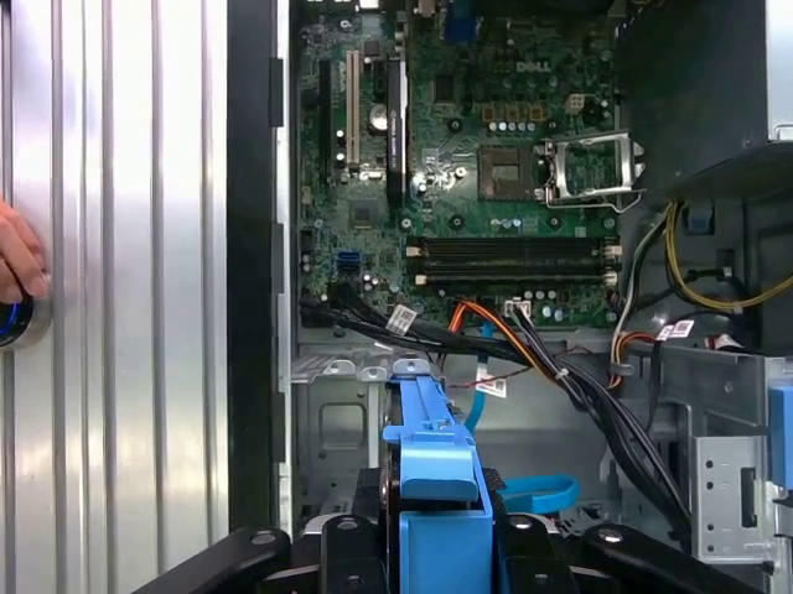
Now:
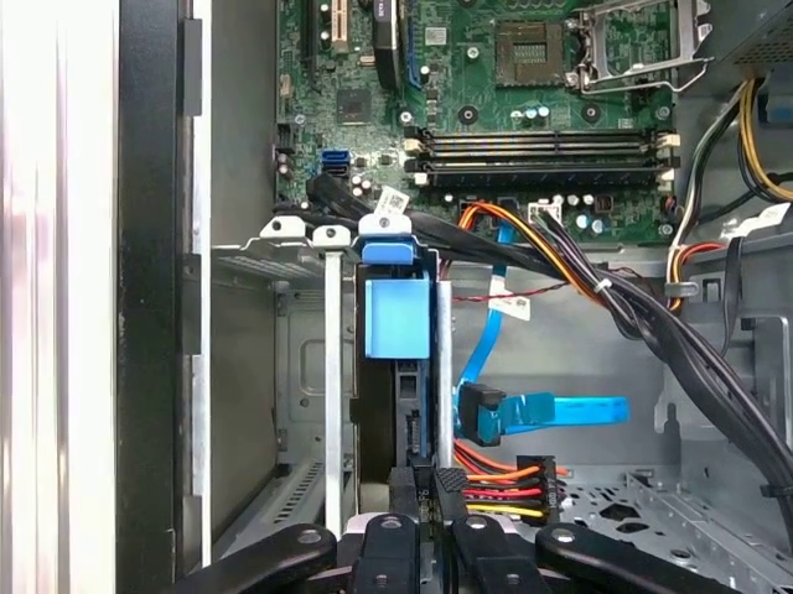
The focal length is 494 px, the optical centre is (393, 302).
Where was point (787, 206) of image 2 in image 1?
[692, 321]
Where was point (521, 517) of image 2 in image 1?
hidden
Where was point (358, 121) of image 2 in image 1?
[367, 225]
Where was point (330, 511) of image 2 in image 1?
hidden
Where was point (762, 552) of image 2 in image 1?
hidden
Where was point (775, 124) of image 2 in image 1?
[694, 231]
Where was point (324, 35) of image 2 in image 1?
[339, 156]
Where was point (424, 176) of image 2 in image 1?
[423, 278]
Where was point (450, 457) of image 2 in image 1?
hidden
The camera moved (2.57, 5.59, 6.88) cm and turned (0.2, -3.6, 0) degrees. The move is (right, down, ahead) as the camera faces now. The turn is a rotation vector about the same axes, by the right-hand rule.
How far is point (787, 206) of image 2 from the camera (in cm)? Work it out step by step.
Match in image 1: (692, 321)
Lens distortion: small
With the camera's turn undone = (692, 321) rotated by (-0.2, 3.6, 0) degrees = (736, 324)
Disparity in y = 324 - 206 = 118 px
Pixels from centre = 324 - 302 = 22 px
Depth = (focal length * move down - pixels from centre * move ahead) / disparity = (494 * 5.59 - 22 * 6.88) / 118 = (2761.46 - 151.36) / 118 = 2610.1 / 118 = 22.1 cm
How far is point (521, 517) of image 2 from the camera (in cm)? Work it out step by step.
Match in image 1: hidden, so can't triangulate
Depth: about 16.7 cm
